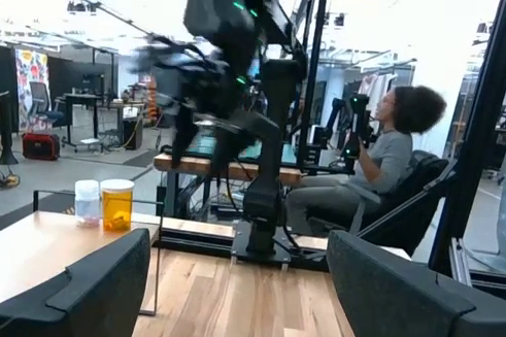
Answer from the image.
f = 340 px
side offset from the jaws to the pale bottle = left: 19.6 cm
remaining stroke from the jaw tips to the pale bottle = 35.3 cm
